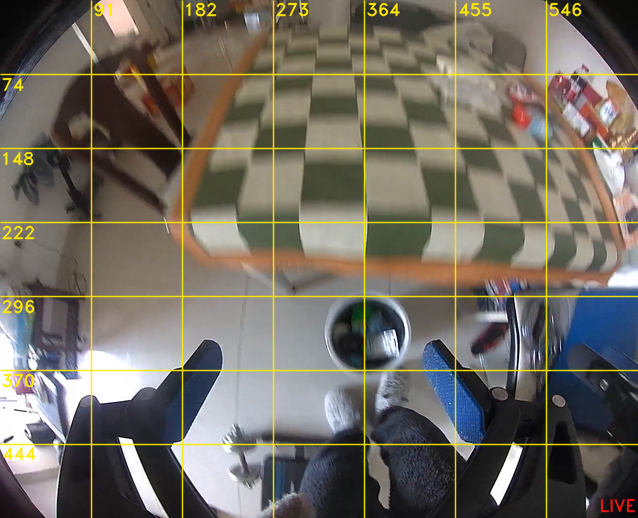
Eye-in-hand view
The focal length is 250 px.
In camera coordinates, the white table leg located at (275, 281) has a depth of seven hundred thirty-three millimetres.
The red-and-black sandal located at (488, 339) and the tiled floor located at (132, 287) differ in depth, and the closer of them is the red-and-black sandal.
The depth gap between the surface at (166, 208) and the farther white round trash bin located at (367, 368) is three hundred ninety-four millimetres.
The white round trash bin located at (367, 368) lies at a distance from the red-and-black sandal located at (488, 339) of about six hundred forty-seven millimetres.
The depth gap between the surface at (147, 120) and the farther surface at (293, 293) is four hundred fifty-seven millimetres.
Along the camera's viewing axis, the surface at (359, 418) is seven hundred ninety-seven millimetres out.
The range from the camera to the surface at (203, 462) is eight hundred eleven millimetres.
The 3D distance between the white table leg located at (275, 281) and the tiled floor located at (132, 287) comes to nine hundred eighty-one millimetres.
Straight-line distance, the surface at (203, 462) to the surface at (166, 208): one thousand one hundred eighty-nine millimetres.
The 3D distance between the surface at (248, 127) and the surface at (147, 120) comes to six hundred three millimetres.
